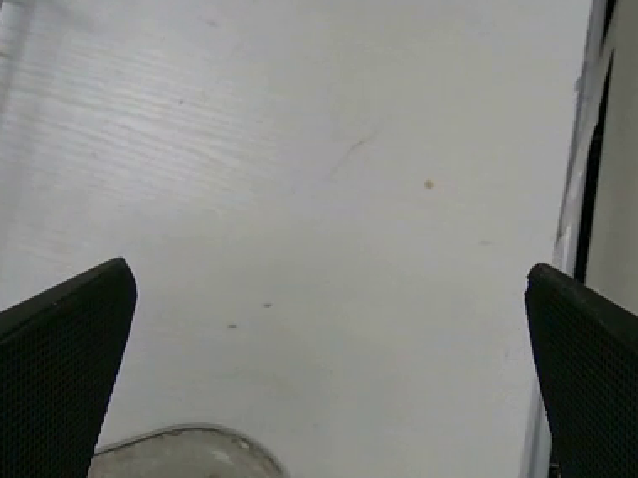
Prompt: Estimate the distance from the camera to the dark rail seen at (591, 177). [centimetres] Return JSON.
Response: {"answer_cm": 44.4}

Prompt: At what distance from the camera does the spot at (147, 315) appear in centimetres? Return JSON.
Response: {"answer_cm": 36.2}

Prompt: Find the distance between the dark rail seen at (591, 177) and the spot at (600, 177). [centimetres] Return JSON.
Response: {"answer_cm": 1.2}

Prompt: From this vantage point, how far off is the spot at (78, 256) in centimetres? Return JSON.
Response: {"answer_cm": 35.6}

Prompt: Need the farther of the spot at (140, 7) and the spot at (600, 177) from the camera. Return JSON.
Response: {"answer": "spot at (600, 177)"}

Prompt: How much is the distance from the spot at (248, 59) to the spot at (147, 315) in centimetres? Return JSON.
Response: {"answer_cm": 15.5}

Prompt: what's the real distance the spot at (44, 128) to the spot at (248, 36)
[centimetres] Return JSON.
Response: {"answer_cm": 12.4}

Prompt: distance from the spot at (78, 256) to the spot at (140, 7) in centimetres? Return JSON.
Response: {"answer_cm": 14.3}

